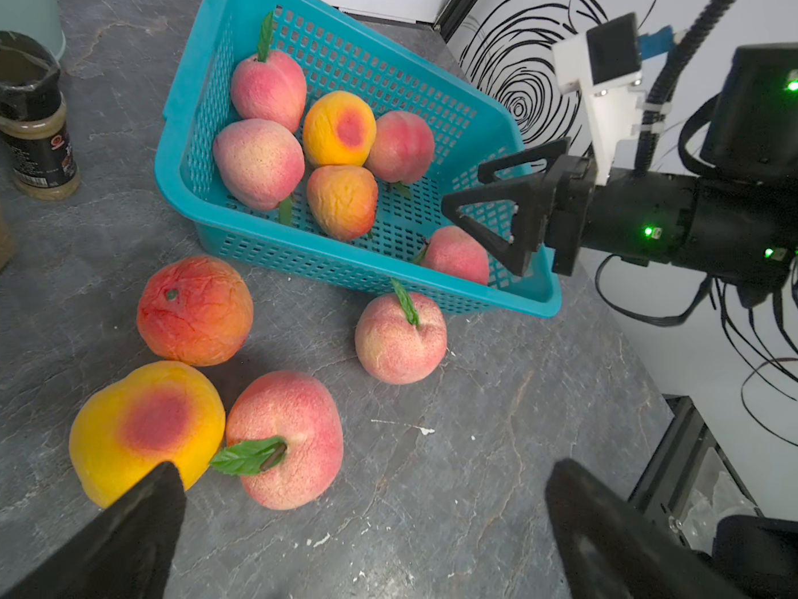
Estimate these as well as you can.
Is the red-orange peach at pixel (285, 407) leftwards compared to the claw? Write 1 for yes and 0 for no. 1
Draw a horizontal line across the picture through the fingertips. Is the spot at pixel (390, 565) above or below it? below
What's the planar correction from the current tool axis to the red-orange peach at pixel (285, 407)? left 4.9 cm and down 9.6 cm
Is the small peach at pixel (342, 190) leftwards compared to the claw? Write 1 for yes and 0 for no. 1
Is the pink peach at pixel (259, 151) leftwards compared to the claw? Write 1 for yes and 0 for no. 1
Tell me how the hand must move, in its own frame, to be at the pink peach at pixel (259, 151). left 8.3 cm, up 2.2 cm and forward 24.6 cm
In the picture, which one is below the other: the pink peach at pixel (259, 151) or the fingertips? the fingertips
